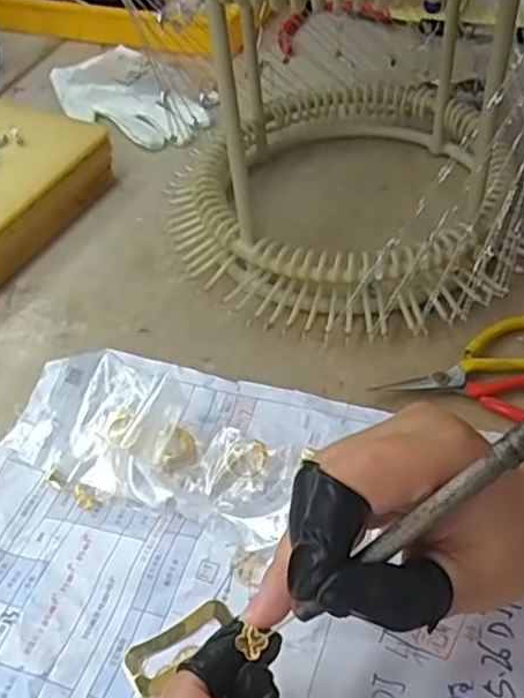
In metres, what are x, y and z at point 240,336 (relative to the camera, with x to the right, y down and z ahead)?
(-0.012, -0.006, 0.415)

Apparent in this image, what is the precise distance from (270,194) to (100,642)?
33.0 centimetres

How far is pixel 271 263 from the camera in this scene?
41.4 cm

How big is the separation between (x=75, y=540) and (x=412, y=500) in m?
0.186

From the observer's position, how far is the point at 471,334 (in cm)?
40.2

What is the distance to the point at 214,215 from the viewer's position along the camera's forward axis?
17.42 inches

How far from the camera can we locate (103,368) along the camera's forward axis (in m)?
0.369

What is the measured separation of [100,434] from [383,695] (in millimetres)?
181

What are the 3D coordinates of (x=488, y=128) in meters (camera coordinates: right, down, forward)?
(0.107, -0.103, 0.343)

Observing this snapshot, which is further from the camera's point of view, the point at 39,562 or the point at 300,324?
the point at 300,324

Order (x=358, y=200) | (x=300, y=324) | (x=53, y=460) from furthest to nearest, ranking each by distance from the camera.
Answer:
1. (x=358, y=200)
2. (x=300, y=324)
3. (x=53, y=460)

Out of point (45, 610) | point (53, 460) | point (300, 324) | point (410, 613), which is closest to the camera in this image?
point (410, 613)

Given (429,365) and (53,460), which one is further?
(429,365)

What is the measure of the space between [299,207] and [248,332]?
0.128 meters

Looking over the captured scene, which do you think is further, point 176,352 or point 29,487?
point 176,352

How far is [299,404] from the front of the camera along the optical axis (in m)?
0.375

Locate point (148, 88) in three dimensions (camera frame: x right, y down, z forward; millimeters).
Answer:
(-93, -212, 608)

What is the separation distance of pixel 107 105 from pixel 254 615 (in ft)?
1.615

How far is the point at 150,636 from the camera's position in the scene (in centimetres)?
29.5

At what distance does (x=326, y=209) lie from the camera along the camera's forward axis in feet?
1.624

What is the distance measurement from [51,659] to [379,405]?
0.201 meters

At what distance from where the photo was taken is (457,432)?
0.221 m

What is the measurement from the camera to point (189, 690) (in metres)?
0.210
